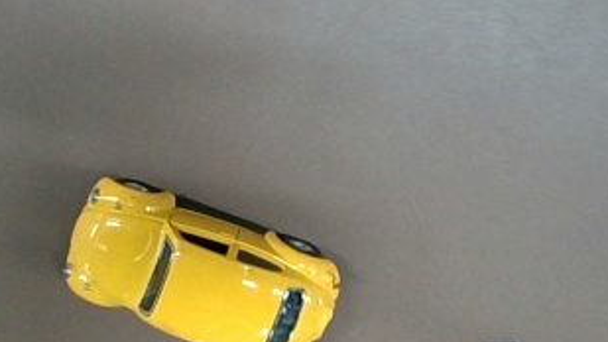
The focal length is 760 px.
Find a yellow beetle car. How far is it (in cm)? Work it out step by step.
Position in the image: (219, 282)
Edges: (76, 228), (329, 320)
Span in pixels = sqrt((329 - 76)^2 + (320 - 228)^2) = 269 px
Actual span: about 9.9 cm
Distance = focal length * actual span / span in pixels = 760 * 9.9 / 269 = 28.0 cm
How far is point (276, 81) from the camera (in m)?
0.301
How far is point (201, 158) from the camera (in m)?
0.303
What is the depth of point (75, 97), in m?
0.301
